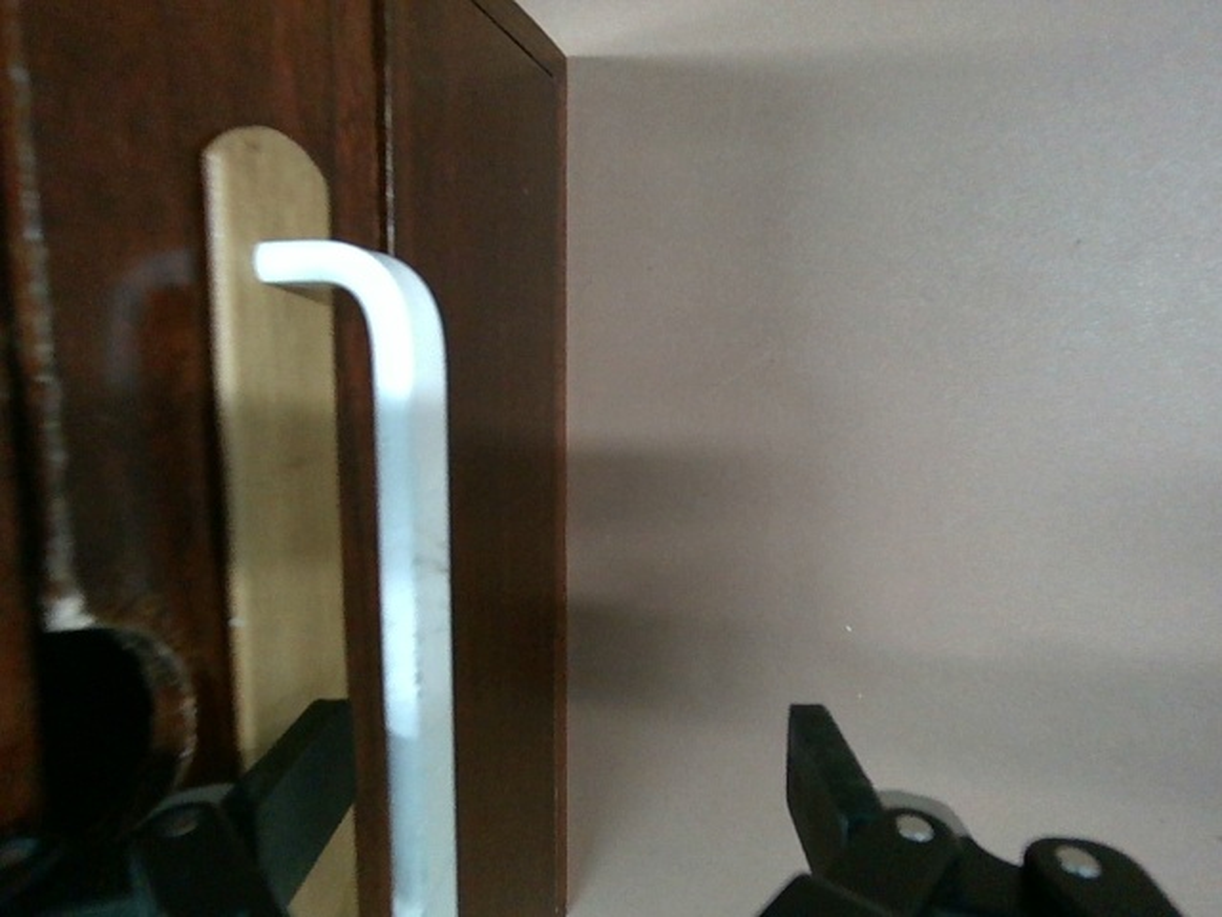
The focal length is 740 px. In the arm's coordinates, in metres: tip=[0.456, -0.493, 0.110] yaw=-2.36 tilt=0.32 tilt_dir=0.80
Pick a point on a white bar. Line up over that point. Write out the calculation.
White bar: pixel (411, 574)
Where the gripper would land: (691, 602)
Offset right in the image ≈ -0.014 m
Offset up in the image ≈ 0.047 m
Image right, in the arm's axes = (cos(yaw), sin(yaw)) = (cos(-2.36), sin(-2.36)) = (-0.710, -0.704)
Image up, in the arm's axes = (-sin(yaw), cos(yaw)) = (0.704, -0.710)
Move = offset right · image right + offset up · image up = -0.014 · (-0.710, -0.704) + 0.047 · (0.704, -0.710) = (0.043, -0.024) m
Target = tip + move = (0.456, -0.493) + (0.043, -0.024) = (0.499, -0.517) m
Distance to move = √(0.043² + (-0.024)²) = 0.049 m
Already lined up (within 0.02 m)? 0.049 ≥ 0.02, so no
